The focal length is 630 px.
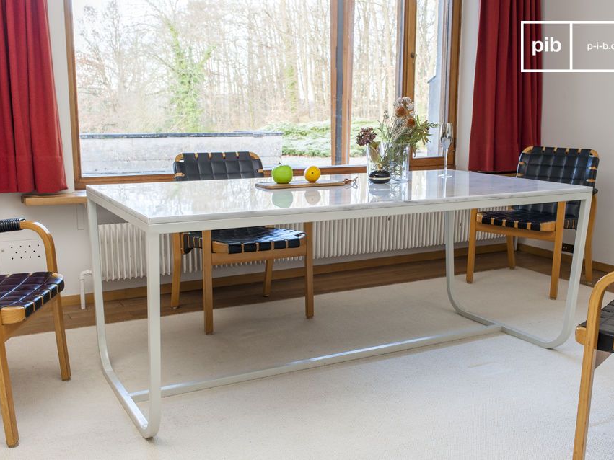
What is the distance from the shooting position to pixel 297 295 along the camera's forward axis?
3693mm

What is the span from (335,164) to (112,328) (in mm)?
1947

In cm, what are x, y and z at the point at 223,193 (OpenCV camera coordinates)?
(-32, -14, 240)

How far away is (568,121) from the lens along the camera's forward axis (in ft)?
14.8

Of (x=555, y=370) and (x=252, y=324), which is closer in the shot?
(x=555, y=370)

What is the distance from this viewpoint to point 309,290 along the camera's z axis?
3.24 meters

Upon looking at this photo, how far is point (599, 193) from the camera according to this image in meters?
4.34

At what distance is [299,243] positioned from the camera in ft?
10.0

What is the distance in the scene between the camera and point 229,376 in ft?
8.10

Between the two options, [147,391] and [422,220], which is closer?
[147,391]

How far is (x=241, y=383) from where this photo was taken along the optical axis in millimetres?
2471

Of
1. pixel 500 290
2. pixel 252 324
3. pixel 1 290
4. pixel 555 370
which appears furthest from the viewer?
pixel 500 290

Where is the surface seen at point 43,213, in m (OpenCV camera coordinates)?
(-1.40, -0.09, 3.40)

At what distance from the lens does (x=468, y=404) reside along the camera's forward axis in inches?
90.0

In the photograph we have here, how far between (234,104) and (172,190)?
63.4 inches

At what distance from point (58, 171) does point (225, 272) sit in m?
1.15

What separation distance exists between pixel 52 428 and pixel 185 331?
100cm

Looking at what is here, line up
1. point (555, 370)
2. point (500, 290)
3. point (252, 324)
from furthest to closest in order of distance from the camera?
point (500, 290) > point (252, 324) > point (555, 370)

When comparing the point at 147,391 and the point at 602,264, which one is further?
the point at 602,264

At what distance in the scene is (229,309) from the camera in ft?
11.2

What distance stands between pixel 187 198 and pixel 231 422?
31.0 inches

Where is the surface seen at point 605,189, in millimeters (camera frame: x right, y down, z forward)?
(2036, -278, 4262)

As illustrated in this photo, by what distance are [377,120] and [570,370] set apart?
2.39m
